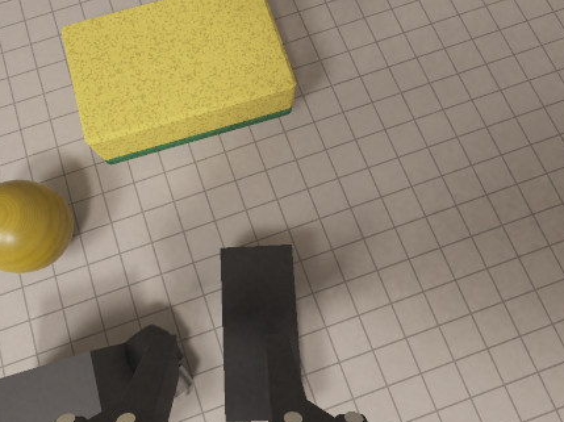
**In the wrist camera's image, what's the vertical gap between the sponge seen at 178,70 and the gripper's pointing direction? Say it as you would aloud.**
ten centimetres up

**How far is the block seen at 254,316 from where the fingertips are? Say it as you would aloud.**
three centimetres

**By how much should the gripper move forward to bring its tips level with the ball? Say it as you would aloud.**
three centimetres

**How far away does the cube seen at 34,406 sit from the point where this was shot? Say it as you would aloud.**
fourteen centimetres

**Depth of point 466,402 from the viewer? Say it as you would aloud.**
eighteen centimetres

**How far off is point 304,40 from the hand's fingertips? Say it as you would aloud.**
eighteen centimetres

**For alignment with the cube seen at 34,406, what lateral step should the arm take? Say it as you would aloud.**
seven centimetres left

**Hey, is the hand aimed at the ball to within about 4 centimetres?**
no

